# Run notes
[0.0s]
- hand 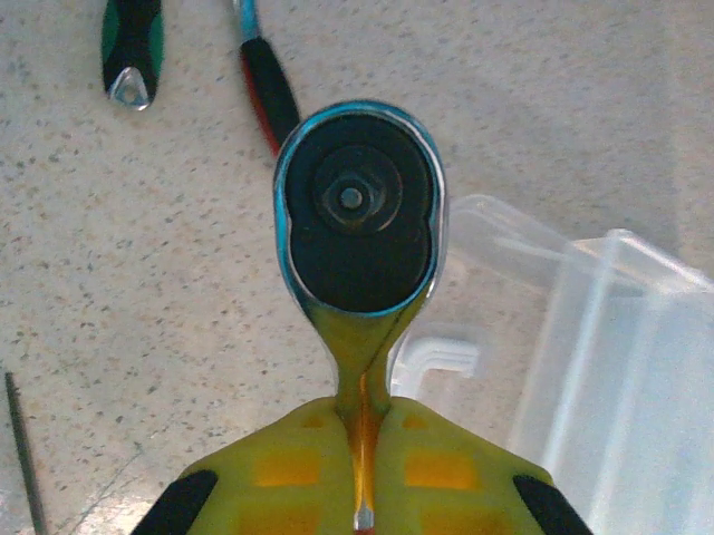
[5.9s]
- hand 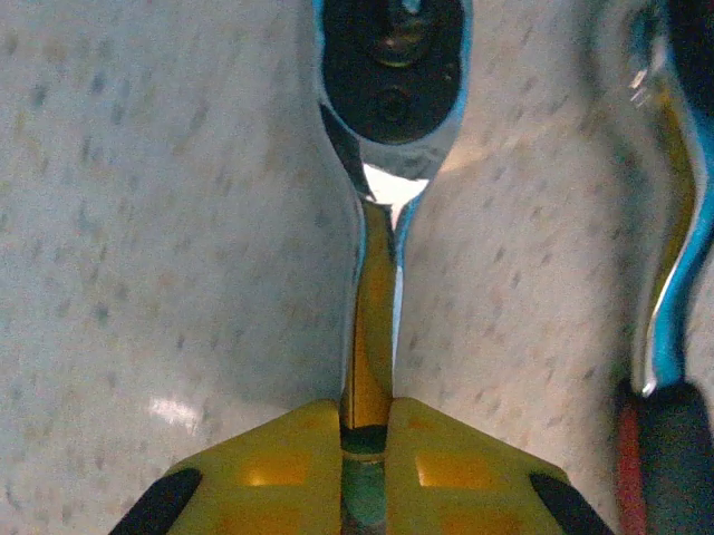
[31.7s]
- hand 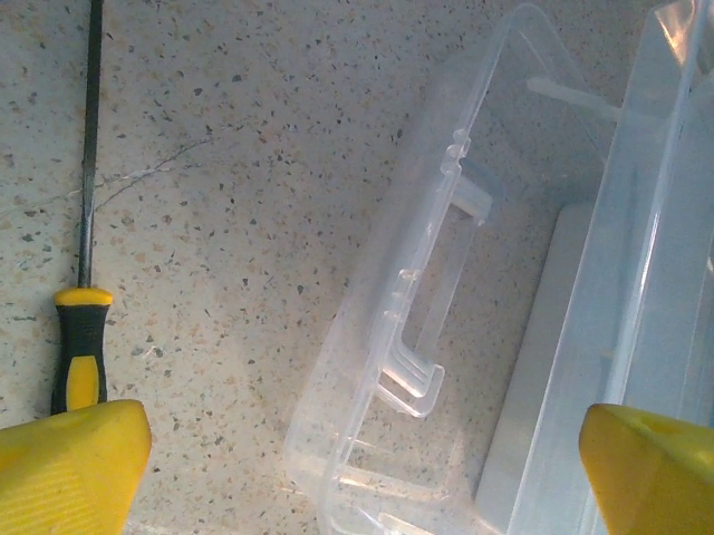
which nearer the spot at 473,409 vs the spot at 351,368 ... the spot at 351,368
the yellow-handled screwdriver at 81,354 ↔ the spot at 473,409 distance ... 9.1 inches
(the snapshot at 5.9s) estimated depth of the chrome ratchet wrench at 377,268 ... 3.1 inches
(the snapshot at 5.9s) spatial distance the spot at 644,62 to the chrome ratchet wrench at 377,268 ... 2.2 inches
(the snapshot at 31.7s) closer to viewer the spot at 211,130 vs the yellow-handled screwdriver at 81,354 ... the yellow-handled screwdriver at 81,354
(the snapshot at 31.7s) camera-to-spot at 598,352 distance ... 5.0 inches
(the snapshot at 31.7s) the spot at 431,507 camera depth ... 10.5 inches
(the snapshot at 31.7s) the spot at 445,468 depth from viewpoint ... 10.7 inches
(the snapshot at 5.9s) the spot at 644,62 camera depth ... 2.8 inches
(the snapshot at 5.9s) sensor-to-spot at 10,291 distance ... 3.5 inches
